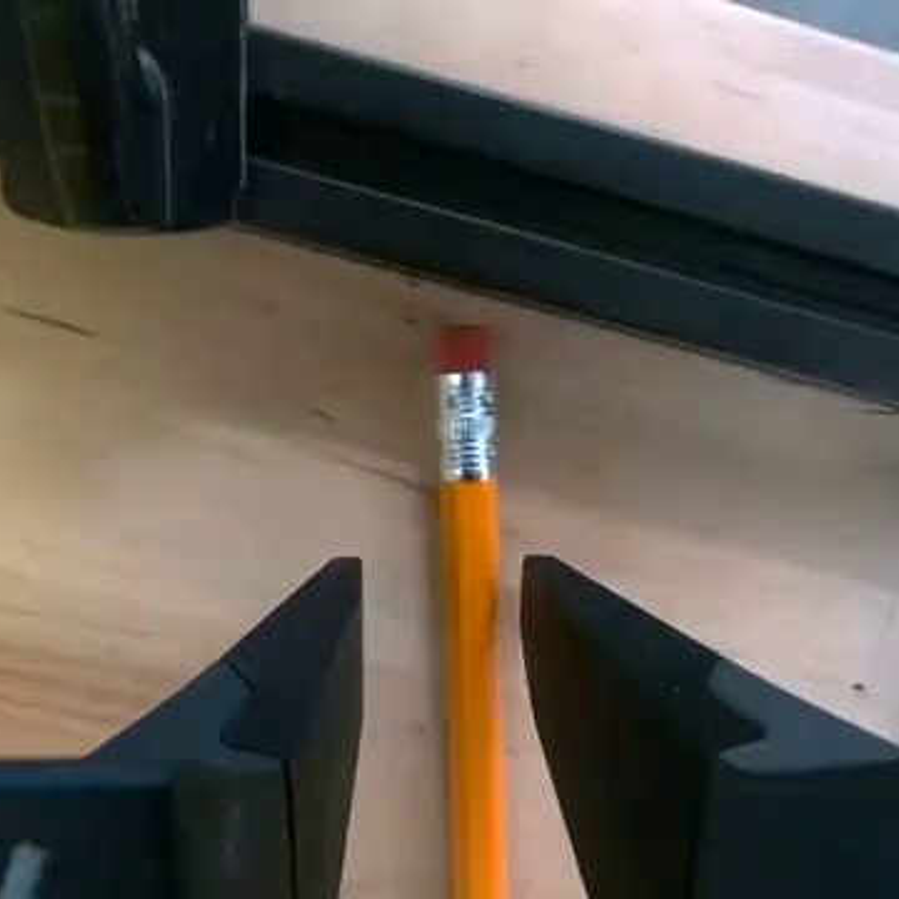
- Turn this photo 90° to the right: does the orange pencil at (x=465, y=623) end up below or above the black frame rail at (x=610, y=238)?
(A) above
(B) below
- A
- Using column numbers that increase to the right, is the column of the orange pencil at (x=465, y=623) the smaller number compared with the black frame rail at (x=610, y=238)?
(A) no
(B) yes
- B
